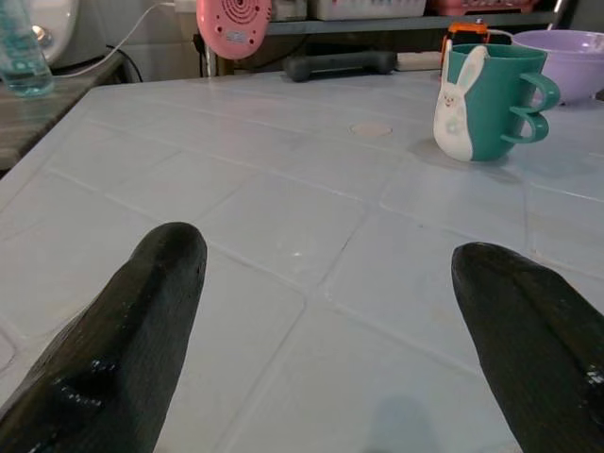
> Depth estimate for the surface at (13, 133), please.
46.2 centimetres or so.
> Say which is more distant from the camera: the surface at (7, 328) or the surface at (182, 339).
The surface at (7, 328) is further.
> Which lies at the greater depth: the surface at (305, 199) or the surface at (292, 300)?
The surface at (305, 199) is deeper.
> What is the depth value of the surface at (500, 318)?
It's roughly 7.9 centimetres from the lens.
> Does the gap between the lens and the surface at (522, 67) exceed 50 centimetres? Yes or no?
No.
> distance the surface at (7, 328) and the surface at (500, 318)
Looks like 22.8 centimetres.
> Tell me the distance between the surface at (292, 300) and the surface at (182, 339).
approx 12.7 centimetres
